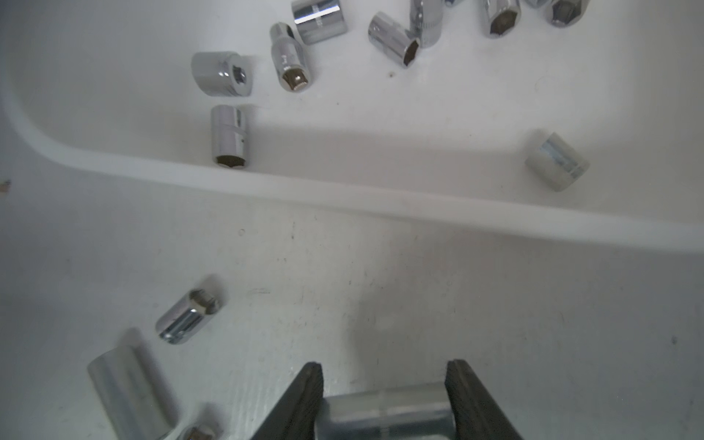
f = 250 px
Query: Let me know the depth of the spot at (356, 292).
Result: 11.8 cm
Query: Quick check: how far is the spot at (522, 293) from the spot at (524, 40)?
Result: 11.6 cm
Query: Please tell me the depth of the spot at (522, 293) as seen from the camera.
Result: 11.0 cm
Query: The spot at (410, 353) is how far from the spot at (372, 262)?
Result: 4.2 cm
